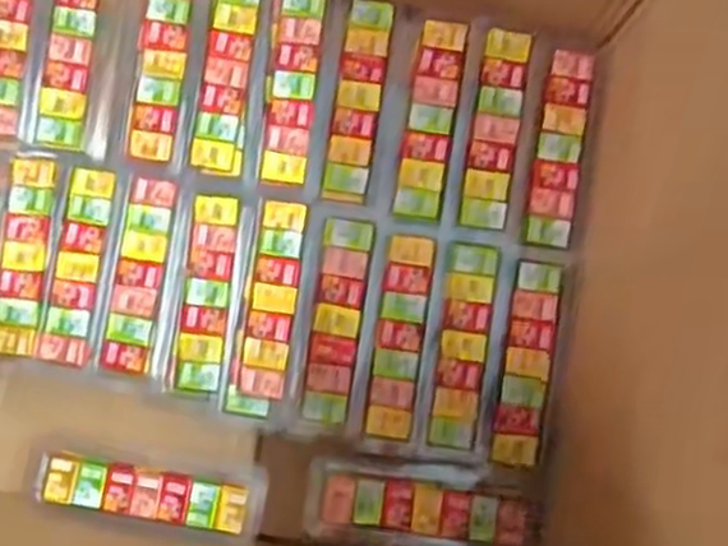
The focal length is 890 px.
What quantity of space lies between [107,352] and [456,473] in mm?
223

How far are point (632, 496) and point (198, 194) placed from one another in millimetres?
310

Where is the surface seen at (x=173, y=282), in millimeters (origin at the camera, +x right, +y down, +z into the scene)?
(-119, 6, 552)

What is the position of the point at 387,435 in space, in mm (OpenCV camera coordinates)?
(14, 96, 526)

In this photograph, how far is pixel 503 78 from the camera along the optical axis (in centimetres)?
54.2

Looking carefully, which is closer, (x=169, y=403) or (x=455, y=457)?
(x=455, y=457)

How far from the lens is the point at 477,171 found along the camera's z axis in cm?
53.6

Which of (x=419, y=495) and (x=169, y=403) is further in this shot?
(x=169, y=403)

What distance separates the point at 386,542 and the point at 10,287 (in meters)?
0.272

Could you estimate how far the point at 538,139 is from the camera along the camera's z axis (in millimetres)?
543

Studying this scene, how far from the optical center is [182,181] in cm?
55.7

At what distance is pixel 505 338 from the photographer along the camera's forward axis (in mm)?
532

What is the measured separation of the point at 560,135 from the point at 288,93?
16.8 centimetres

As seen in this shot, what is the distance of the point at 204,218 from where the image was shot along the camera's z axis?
0.546 metres

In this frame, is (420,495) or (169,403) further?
(169,403)

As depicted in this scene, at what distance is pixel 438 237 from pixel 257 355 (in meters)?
0.131

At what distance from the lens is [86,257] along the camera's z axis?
544mm

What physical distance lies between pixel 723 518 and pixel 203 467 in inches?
13.93

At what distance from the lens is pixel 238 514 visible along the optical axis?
0.524 m

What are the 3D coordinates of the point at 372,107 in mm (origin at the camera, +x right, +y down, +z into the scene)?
(5, -101, 549)

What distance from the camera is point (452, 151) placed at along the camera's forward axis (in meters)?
0.540
